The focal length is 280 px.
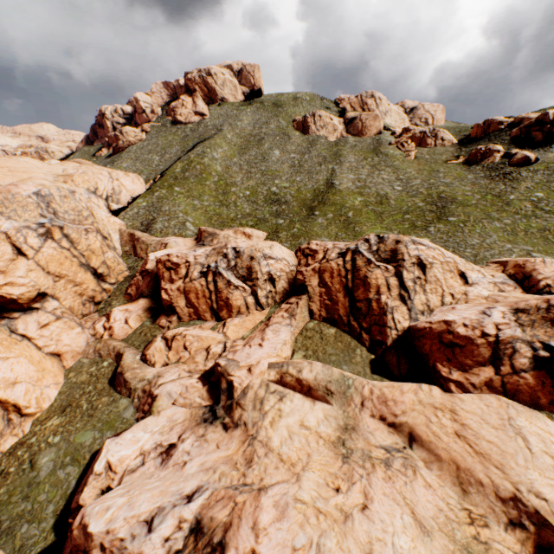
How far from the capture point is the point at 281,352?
1000 inches

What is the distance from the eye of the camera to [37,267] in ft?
97.7

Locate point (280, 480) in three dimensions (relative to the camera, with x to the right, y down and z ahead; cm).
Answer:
(20, 1044, 1418)

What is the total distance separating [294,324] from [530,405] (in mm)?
18525

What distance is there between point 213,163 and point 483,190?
54836 millimetres

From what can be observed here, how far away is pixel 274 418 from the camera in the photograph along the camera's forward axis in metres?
19.3

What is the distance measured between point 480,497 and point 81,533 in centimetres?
2018

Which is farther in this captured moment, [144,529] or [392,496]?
[392,496]

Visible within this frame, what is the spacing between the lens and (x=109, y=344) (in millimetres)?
30531

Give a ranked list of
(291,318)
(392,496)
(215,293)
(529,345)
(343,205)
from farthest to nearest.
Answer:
(343,205) → (215,293) → (291,318) → (529,345) → (392,496)

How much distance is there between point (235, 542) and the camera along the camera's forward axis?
11.2 meters

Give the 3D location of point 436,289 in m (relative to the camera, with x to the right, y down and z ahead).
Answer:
(15.62, 1.23, 27.09)

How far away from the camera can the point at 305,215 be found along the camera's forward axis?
49219 mm

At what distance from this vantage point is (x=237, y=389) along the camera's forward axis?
21438 mm

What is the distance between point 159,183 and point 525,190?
220 feet

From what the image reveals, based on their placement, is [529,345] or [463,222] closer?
[529,345]

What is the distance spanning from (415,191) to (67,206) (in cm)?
5546

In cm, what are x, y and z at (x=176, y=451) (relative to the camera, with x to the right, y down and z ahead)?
(-676, 1169, 1856)

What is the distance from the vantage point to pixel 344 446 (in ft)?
56.5

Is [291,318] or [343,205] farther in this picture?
[343,205]

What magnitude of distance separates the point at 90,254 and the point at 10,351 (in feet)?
45.1

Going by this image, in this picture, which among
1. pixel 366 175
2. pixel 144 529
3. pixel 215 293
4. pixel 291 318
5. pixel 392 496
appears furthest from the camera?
pixel 366 175

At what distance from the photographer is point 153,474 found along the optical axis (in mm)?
17391
